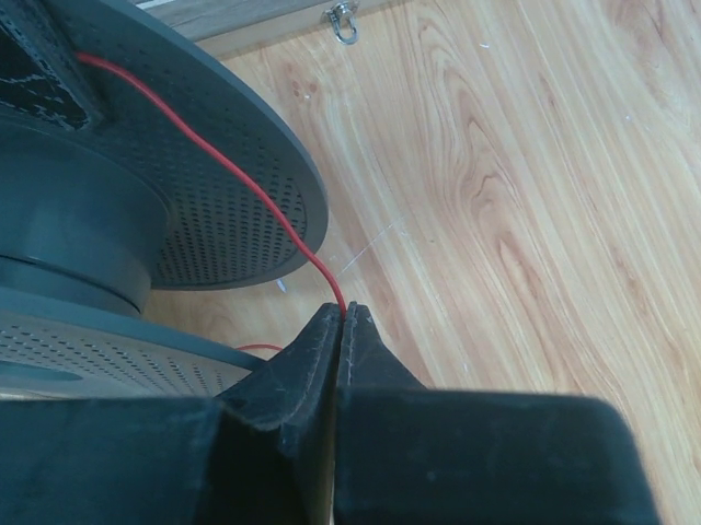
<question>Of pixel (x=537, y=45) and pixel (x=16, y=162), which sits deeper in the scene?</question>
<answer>pixel (x=537, y=45)</answer>
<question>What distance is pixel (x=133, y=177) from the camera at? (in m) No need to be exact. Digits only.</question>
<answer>0.14</answer>
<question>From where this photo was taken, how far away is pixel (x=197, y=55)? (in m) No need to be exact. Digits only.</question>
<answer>0.10</answer>
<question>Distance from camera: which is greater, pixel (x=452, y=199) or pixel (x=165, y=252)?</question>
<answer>pixel (x=452, y=199)</answer>
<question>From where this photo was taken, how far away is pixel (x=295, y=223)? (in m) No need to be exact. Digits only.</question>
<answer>0.17</answer>
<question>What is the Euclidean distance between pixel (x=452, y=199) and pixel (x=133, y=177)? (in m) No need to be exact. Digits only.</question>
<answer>0.21</answer>
